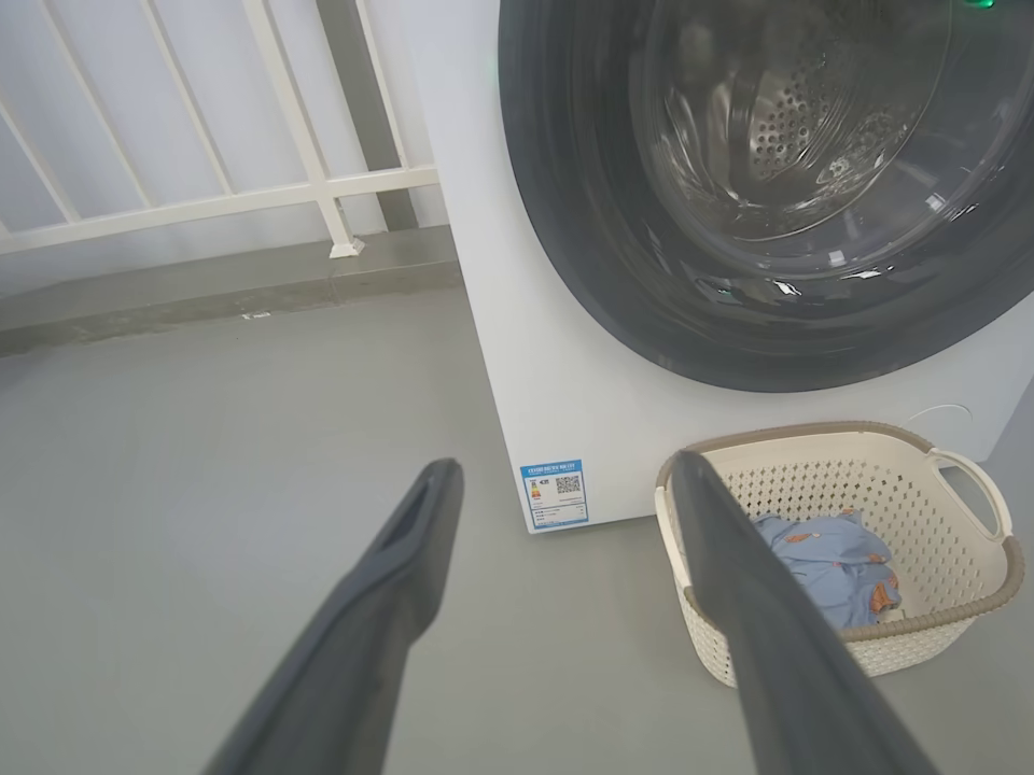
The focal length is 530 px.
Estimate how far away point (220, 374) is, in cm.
104.7
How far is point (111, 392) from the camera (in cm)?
103.0
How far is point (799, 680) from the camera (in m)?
0.06
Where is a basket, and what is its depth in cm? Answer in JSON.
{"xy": [800, 471], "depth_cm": 59.1}
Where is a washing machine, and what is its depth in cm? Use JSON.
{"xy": [742, 283], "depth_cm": 45.0}
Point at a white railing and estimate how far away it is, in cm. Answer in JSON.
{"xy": [321, 189], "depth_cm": 111.1}
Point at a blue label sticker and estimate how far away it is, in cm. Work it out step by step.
Pixel: (556, 493)
Edge pixels: (527, 498), (585, 489)
Size in the image = √((585 − 527)² + (498 − 489)²) = 59 px
True size ≈ 6.5 cm
Depth = focal length × true size / size in the image = 530 × 6.5 / 59 = 58.4 cm
